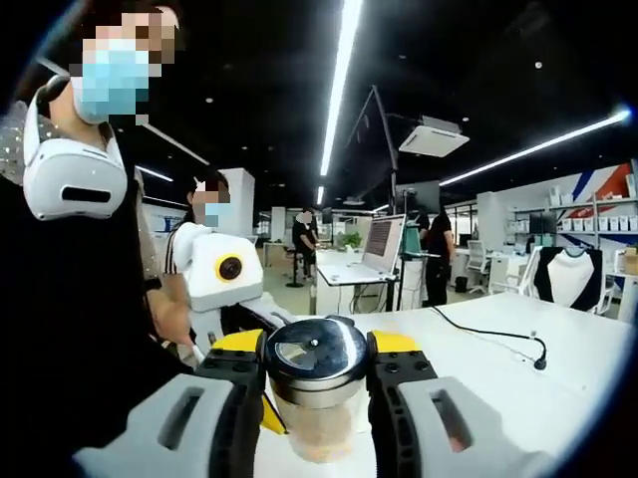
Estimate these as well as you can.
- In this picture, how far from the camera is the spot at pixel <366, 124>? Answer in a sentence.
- The spot at pixel <366, 124> sits 0.78 meters from the camera.
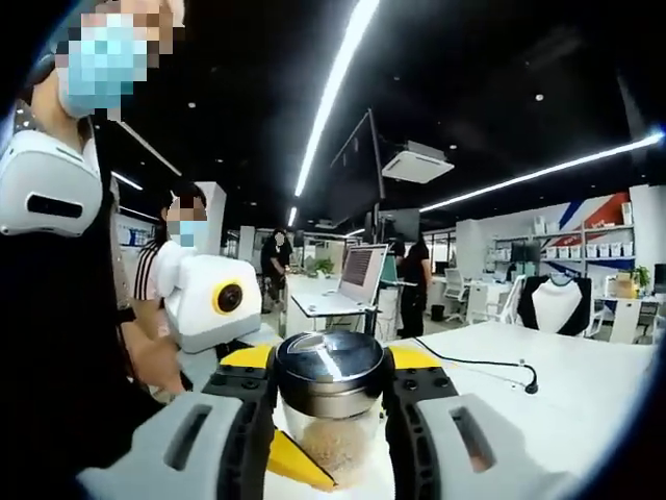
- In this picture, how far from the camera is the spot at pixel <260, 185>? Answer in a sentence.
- The spot at pixel <260, 185> sits 4.95 meters from the camera.
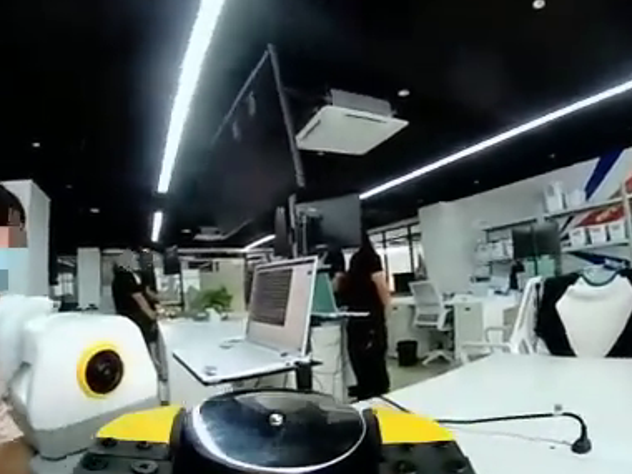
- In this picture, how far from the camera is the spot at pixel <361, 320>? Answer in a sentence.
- The spot at pixel <361, 320> sits 2.25 meters from the camera.
